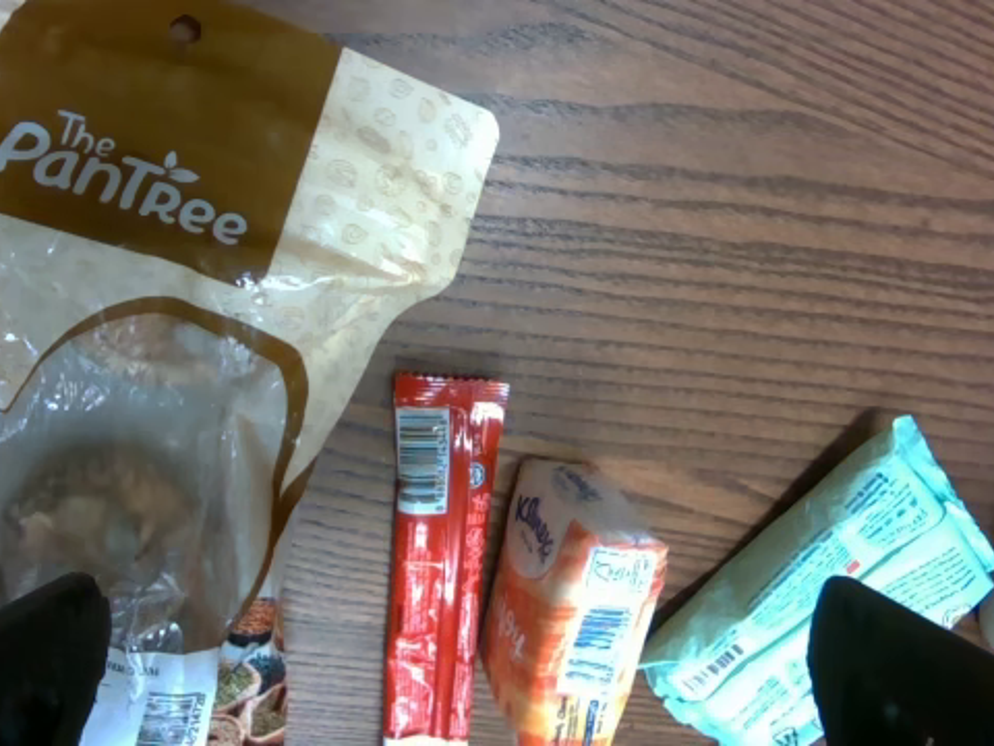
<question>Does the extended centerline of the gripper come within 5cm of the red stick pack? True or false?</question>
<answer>true</answer>
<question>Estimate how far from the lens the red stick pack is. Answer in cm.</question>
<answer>19.6cm</answer>
